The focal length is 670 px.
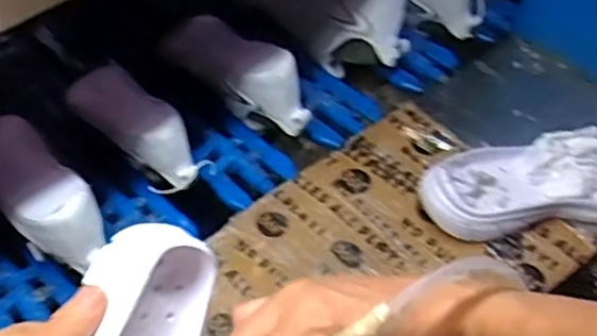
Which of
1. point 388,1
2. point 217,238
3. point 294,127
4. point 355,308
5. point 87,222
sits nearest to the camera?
point 355,308

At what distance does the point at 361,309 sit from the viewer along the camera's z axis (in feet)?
1.157

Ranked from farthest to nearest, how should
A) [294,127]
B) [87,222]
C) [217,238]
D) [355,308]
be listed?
[294,127], [217,238], [87,222], [355,308]

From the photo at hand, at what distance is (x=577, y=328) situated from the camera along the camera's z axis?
389 mm

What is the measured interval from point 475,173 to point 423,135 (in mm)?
87

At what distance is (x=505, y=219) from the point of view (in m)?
0.672

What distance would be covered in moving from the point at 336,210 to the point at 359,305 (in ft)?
1.141

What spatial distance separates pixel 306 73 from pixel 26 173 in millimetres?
389

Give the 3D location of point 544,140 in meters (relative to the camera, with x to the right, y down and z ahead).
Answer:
(0.249, -0.026, 0.730)

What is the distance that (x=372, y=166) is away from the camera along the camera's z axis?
74.2 centimetres

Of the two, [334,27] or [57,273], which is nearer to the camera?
[57,273]

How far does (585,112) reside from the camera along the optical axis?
2.628 feet

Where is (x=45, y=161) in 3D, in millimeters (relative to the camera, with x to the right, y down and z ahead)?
(-260, -8, 659)

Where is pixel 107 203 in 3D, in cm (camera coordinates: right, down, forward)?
(-21.1, 3.9, 71.8)

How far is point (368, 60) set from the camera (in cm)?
87.0

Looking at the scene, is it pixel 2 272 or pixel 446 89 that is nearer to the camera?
pixel 2 272

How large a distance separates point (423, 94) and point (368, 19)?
0.117 metres

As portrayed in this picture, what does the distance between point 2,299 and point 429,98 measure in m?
0.541

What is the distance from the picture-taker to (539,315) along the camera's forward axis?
0.388 meters

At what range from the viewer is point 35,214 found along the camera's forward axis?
59.1 centimetres

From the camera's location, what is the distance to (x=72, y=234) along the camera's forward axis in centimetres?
59.6

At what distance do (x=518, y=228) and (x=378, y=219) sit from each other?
0.132 m
